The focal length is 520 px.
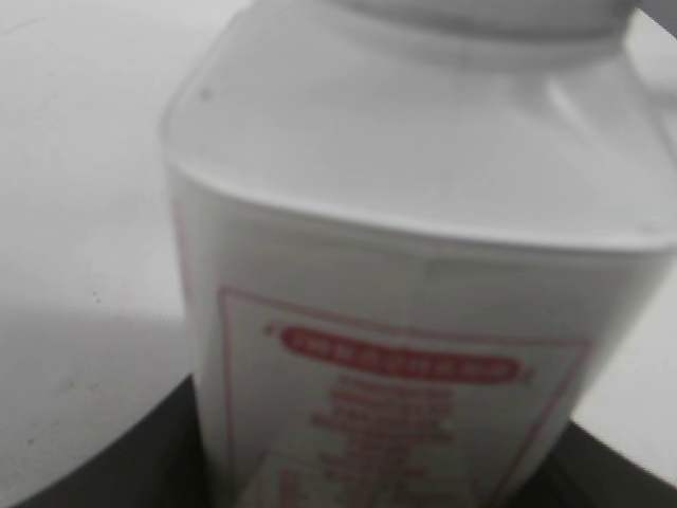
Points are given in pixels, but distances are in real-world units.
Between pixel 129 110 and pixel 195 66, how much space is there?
0.055m

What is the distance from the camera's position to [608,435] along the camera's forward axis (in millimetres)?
137

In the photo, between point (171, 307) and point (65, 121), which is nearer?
point (171, 307)

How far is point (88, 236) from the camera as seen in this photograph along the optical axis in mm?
173

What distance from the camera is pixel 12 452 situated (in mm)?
117

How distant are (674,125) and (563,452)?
276 millimetres

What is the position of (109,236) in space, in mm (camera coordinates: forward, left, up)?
(174, 76, 0)

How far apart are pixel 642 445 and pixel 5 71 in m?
0.295

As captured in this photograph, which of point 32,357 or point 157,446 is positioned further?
point 32,357

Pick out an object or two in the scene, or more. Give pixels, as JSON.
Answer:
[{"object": "bottle", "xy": [402, 266]}]

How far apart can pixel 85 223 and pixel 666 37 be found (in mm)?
425

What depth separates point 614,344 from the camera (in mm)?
157

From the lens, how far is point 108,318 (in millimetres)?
149

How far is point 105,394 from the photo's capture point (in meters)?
0.131

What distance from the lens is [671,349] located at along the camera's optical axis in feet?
0.532

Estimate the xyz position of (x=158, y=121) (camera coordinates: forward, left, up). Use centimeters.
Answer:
(23.3, 8.0, 5.1)

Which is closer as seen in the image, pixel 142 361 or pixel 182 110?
pixel 142 361

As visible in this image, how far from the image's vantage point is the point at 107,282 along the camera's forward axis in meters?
0.159
